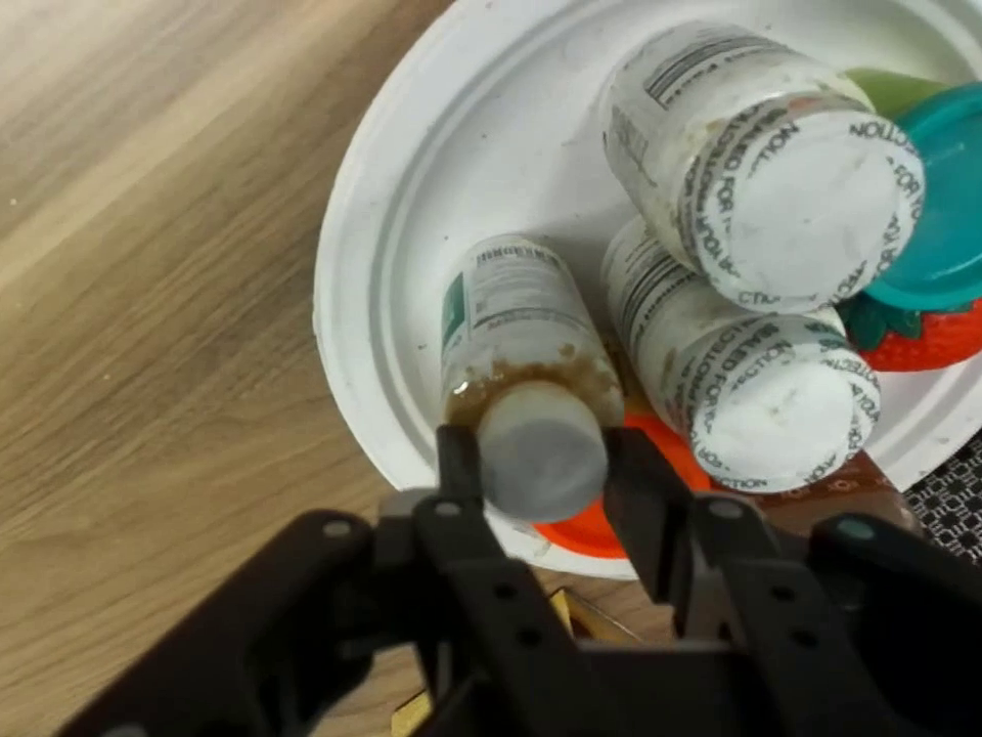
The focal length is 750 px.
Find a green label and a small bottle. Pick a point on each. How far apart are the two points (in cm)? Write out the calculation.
Green label: pixel (455, 298), depth ≈ 21.2 cm
Small bottle: pixel (532, 387), depth ≈ 16.1 cm
Difference across the image ≈ 2.8 cm
Depth difference = 21.2 - 16.1 = 5.1 cm
Distance = sqrt(difference across the image^2 + depth difference^2) = sqrt(2.8^2 + 5.1^2) = 5.8 cm
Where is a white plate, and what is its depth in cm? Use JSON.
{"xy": [473, 162], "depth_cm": 21.3}
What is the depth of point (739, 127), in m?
0.136
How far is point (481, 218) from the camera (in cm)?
22.3
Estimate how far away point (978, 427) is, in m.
0.240
